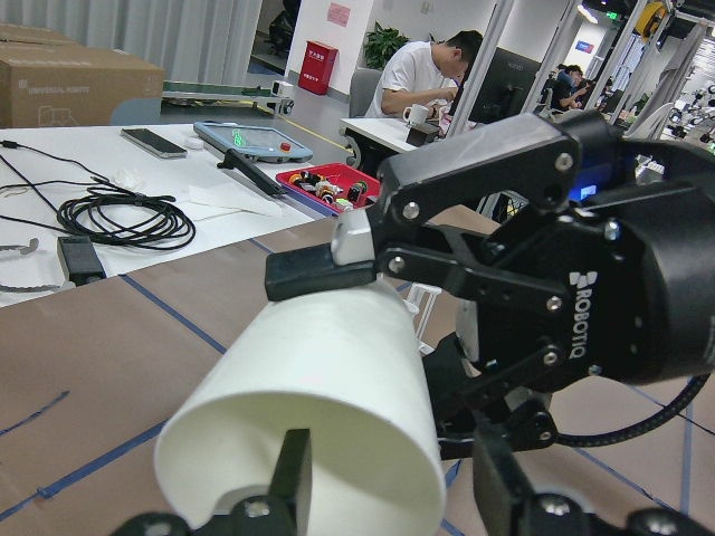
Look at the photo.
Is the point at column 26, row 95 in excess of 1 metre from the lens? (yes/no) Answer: yes
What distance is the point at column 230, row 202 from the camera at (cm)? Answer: about 115.4 centimetres
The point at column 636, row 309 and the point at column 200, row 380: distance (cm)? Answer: about 48.0 centimetres
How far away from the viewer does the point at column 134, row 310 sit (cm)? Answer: about 62.9 centimetres
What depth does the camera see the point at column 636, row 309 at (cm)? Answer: about 18.2 centimetres
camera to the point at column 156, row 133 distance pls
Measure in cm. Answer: about 137.7 centimetres
